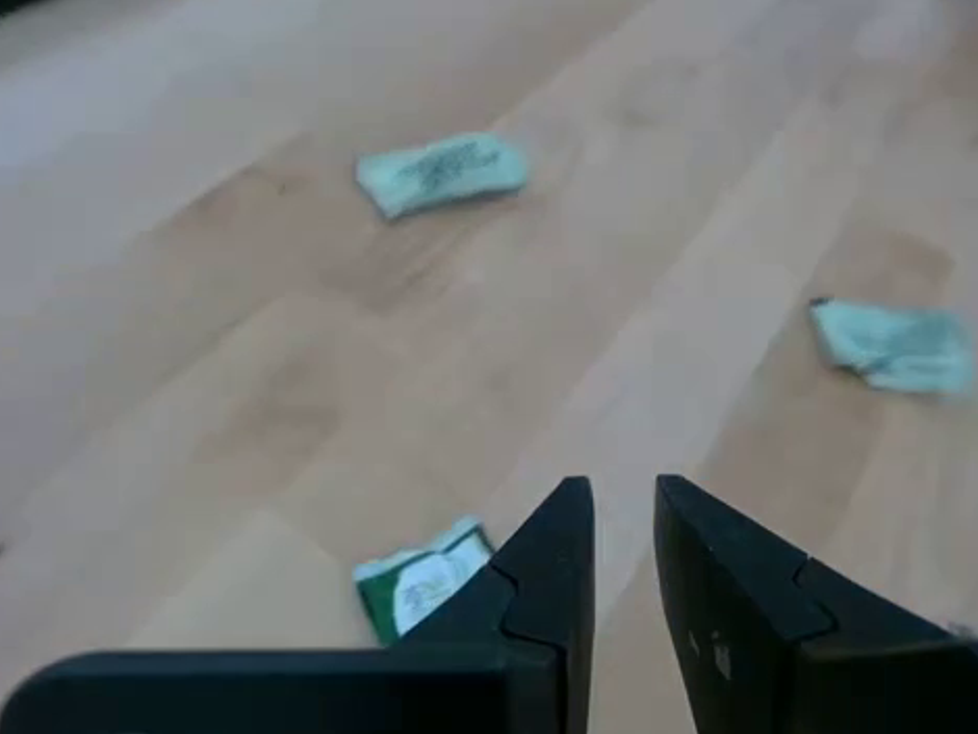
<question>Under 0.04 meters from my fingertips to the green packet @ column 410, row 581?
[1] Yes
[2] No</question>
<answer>[2]</answer>
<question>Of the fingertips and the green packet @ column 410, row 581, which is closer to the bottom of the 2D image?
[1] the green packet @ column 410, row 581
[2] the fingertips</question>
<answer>[1]</answer>
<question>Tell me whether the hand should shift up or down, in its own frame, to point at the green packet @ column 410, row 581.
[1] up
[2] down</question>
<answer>[2]</answer>
